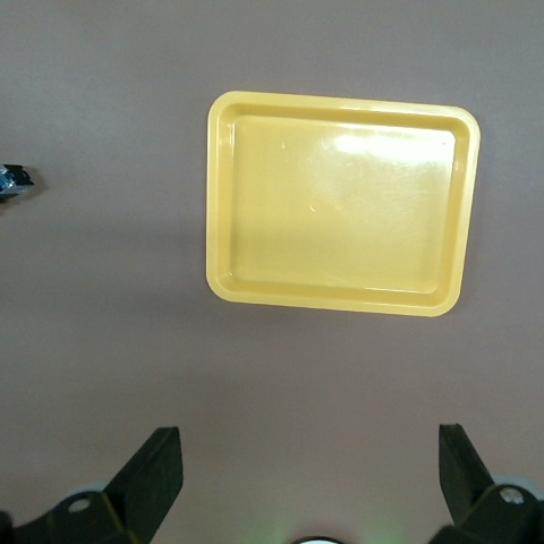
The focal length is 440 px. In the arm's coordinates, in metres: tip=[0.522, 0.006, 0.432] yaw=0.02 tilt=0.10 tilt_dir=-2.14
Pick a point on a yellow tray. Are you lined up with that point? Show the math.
Yellow tray: pixel (340, 197)
Going straight down, the gripper lands at: (345, 254)
Gap right in the image ~ -0.006 m
Gap up in the image ~ 0.076 m
Image right, in the arm's axes = (cos(yaw), sin(yaw)) = (cos(0.02), sin(0.02)) = (1.000, 0.020)
Image up, in the arm's axes = (-sin(yaw), cos(yaw)) = (-0.020, 1.000)
Move = gap right * image right + gap up * image up = -0.006 * (1.000, 0.020) + 0.076 * (-0.020, 1.000) = (-0.008, 0.076) m
Target = tip + move = (0.522, 0.006) + (-0.008, 0.076) = (0.514, 0.082) m
Length of the move = sqrt((-0.008)**2 + 0.076**2) = 0.076 m
Lined up (within 0.02 m)? 0.076 >= 0.02, so no
